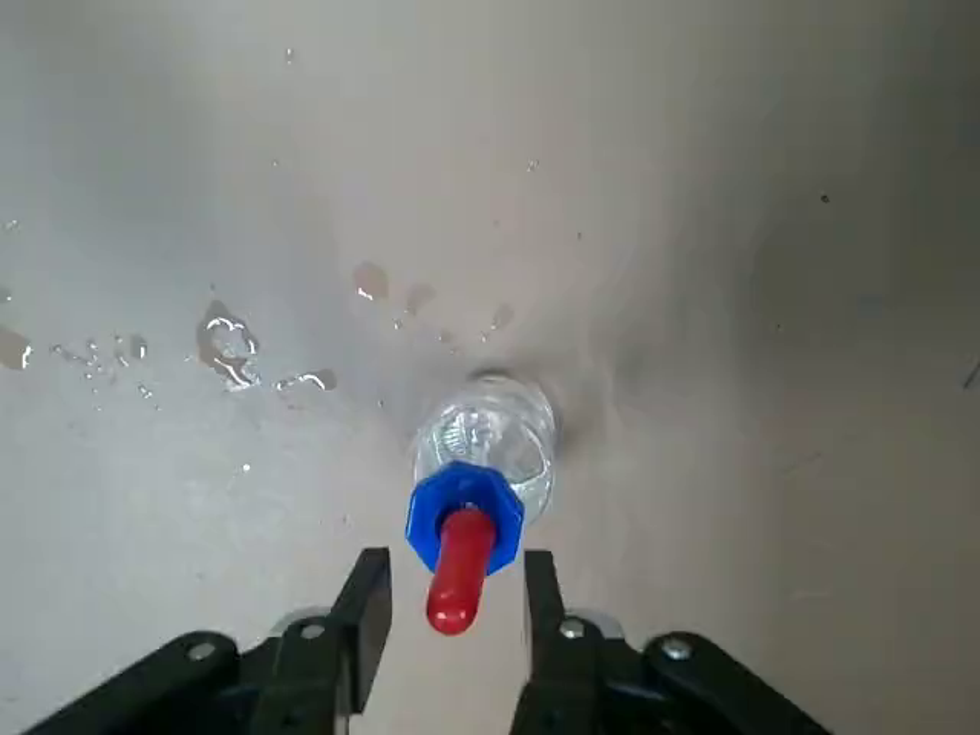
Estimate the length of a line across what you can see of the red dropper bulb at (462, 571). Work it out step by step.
Physical span ≈ 1.3 cm
Endpoints: (437, 567), (485, 576)
Apparent span = √((485 - 437)² + (576 - 567)²) = 49 px
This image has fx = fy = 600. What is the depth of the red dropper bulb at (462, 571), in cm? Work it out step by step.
Distance = focal length · physical span / apparent span = 600 · 1.3 / 49 = 15.9 cm
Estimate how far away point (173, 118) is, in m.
0.271
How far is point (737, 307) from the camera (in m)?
0.259
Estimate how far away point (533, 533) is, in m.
0.288
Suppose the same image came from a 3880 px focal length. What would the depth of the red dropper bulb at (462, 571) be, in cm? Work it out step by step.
Distance = focal length · physical span / apparent span = 3880 · 1.3 / 49 = 102.9 cm
